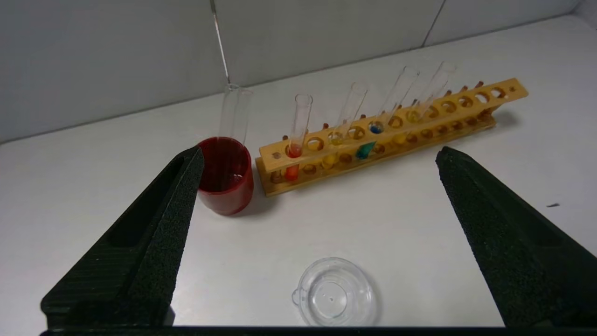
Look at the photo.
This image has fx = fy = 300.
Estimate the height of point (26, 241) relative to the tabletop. 0.0 inches
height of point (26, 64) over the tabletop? 5.2 inches
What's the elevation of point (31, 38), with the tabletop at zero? 6.5 inches
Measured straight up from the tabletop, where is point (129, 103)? 1.1 inches
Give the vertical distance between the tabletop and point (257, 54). 2.8 inches
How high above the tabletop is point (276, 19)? 5.1 inches
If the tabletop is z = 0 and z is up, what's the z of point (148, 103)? 0.7 inches
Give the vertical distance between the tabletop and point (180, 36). 5.2 inches
